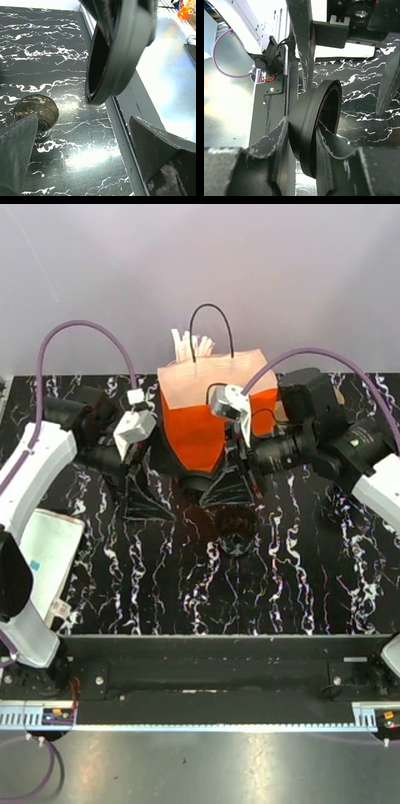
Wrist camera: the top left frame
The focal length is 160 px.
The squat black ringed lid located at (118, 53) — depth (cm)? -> 9.1 cm.
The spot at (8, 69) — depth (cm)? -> 44.9 cm.
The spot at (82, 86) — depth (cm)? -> 49.3 cm.
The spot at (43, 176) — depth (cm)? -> 33.7 cm.
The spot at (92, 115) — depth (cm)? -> 44.8 cm.
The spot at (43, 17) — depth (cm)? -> 61.6 cm.
